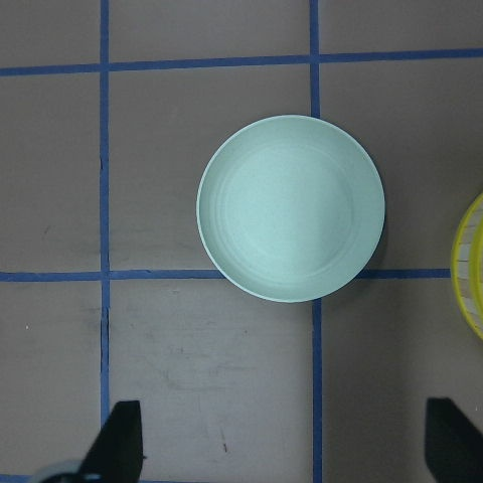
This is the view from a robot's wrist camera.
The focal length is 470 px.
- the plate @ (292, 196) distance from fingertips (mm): 379
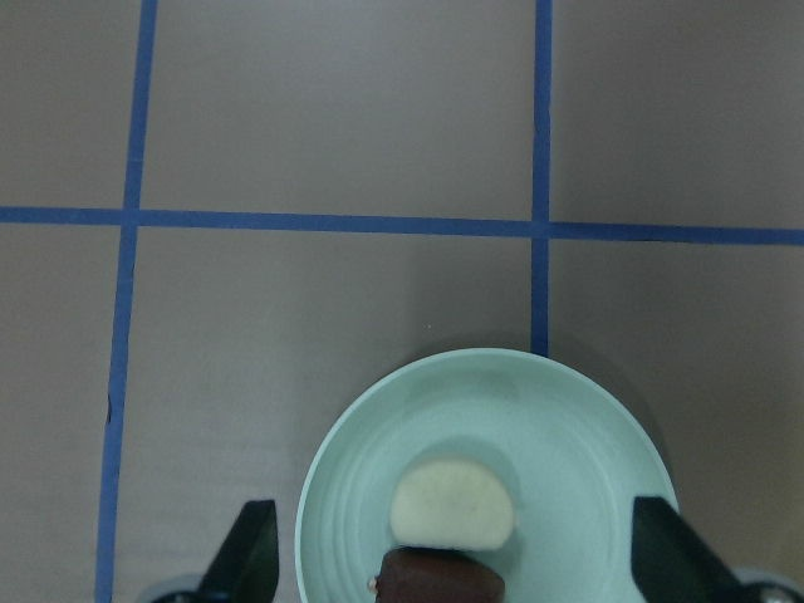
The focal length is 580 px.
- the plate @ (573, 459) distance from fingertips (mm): 185
